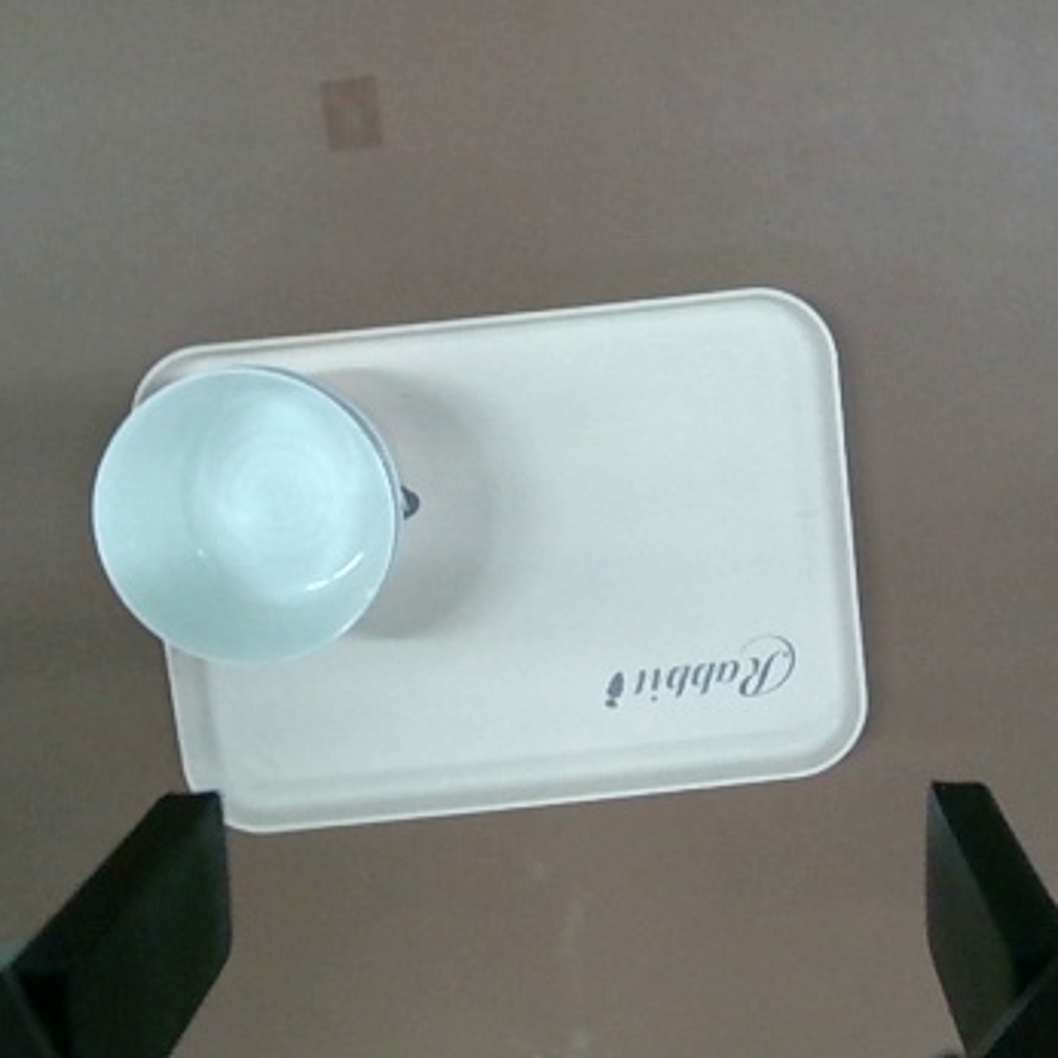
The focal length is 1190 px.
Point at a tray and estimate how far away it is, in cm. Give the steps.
Location: (619, 606)
Edge pixels: (482, 320), (531, 801)
Span in the image = sqrt((531 - 482)**2 + (801 - 320)**2) = 483 px
Real span ~ 21.9 cm
Depth = focal length * real span / span in the image = 1190 * 21.9 / 483 = 54.0 cm
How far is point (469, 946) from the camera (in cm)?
54.6
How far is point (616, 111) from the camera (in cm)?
51.0
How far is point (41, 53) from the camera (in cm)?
50.5
